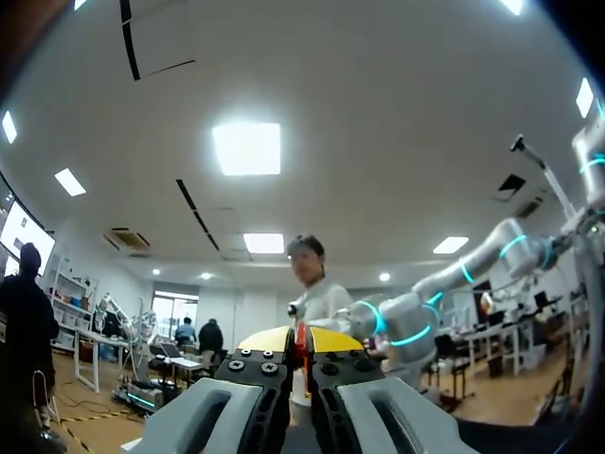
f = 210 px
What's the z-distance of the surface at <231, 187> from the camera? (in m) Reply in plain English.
About 2.27 m from the camera.
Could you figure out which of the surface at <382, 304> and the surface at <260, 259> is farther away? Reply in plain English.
Probably the surface at <260, 259>.
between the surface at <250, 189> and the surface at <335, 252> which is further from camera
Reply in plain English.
The surface at <335, 252> sits farther back.
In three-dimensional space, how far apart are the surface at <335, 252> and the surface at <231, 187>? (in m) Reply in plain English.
Roughly 2.16 m.
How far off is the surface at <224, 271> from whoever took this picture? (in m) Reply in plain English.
Around 4.02 m.
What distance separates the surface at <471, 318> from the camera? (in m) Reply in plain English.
The surface at <471, 318> sits about 3.96 m away.
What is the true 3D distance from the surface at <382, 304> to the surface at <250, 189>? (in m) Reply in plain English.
I'd say 2.09 m.
